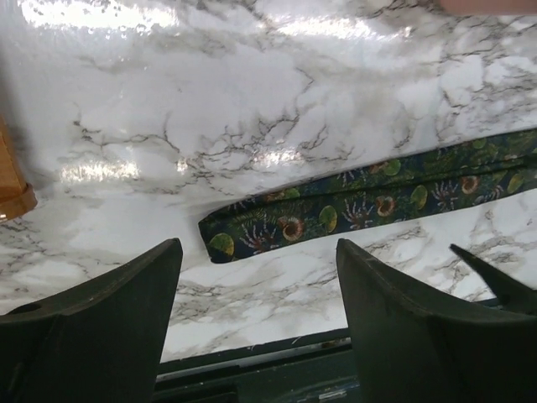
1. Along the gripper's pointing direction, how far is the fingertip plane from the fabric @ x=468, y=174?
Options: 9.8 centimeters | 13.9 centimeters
13.9 centimeters
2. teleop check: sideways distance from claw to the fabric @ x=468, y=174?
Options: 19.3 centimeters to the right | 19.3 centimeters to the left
19.3 centimeters to the right
